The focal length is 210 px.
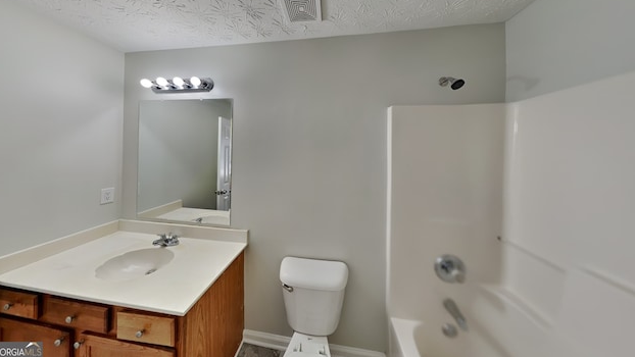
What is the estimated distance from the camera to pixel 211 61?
159 cm

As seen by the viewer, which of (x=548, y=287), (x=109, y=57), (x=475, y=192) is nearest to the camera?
(x=548, y=287)

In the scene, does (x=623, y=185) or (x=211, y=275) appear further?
(x=211, y=275)

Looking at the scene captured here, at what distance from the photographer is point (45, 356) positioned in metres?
1.06

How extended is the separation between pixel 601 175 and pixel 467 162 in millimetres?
500

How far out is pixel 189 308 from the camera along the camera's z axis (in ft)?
3.05

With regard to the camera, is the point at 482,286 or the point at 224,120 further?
the point at 224,120

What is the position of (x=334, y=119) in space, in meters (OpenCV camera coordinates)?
(0.11, -0.41, 1.48)

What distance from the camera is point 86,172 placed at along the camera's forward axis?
149 centimetres

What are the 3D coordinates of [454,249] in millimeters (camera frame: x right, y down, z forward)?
(841, 435, 1325)

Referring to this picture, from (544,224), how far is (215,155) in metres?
2.03

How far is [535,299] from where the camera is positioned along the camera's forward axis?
43.4 inches

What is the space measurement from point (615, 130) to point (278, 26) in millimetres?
1650

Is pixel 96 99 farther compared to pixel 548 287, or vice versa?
pixel 96 99

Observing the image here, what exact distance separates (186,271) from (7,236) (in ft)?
3.18

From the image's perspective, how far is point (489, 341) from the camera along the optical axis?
1.22m

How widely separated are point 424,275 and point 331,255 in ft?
1.96

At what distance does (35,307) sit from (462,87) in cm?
265

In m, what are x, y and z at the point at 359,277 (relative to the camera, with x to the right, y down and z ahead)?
(0.29, 0.70, 1.50)

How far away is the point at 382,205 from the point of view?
1458 millimetres

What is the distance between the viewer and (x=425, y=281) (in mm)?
1342

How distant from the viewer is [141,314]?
97cm

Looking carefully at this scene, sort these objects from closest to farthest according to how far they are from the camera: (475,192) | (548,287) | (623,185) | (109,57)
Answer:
1. (623,185)
2. (548,287)
3. (475,192)
4. (109,57)
